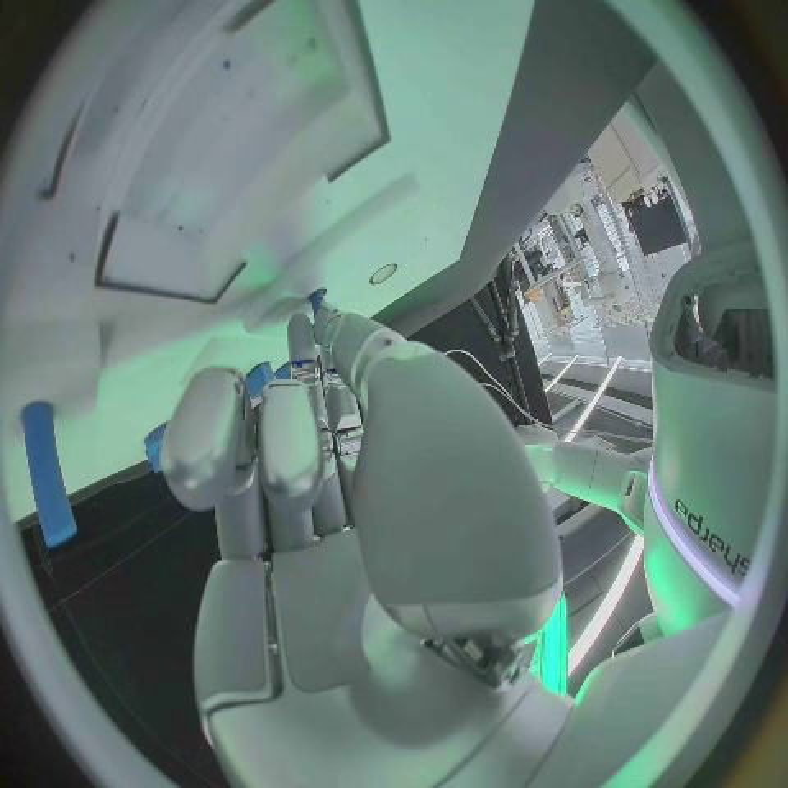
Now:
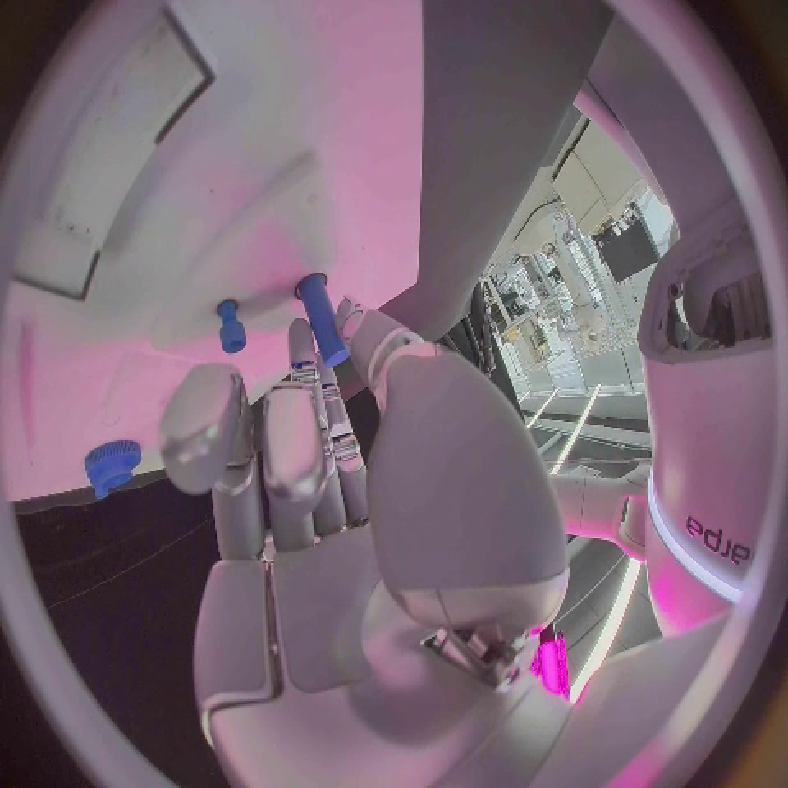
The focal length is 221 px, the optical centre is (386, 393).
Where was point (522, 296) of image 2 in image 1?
[547, 255]
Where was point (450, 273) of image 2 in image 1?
[487, 249]
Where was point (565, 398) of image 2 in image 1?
[585, 365]
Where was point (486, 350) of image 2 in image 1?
[511, 315]
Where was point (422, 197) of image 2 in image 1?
[479, 199]
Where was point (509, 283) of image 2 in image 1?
[534, 240]
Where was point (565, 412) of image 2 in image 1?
[584, 380]
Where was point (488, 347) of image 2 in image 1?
[513, 311]
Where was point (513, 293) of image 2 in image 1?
[537, 251]
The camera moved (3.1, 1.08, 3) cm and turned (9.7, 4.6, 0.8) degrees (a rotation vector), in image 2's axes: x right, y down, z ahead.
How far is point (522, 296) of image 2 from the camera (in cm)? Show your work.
Same point in image 1: (547, 255)
Lens distortion: too large to triangulate
Estimated depth ≈ 293.4 cm
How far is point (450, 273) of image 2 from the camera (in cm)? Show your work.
Same point in image 1: (487, 249)
Lens distortion: too large to triangulate
Estimated depth ≈ 25.5 cm
